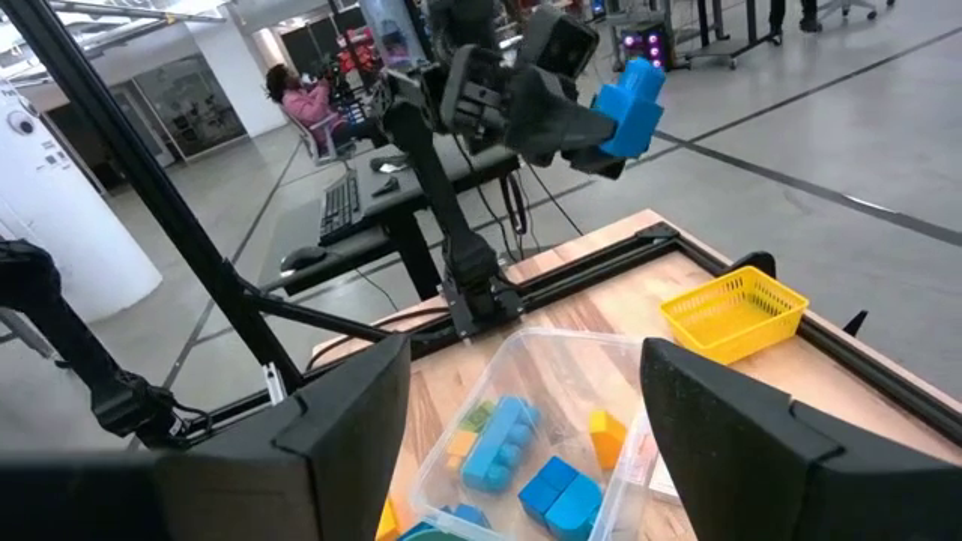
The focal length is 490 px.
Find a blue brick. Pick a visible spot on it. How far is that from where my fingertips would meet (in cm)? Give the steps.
Where the fingertips would meet: pixel (529, 354), depth ≈ 10.9 cm
Blue brick: pixel (492, 460), depth ≈ 59.5 cm
Ahead = object depth − fingertip depth = 59.5 − 10.9 = 48.6 cm
Right of the fingertips ≈ 0.3 cm
Down from the fingertips ≈ 21.2 cm
Distance = √(ahead² + right² + down²) = √(48.6² + 0.3² + 21.2²) = 53.0 cm
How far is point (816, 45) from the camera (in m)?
4.186
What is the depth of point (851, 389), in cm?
55.7
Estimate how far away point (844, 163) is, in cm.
256.2
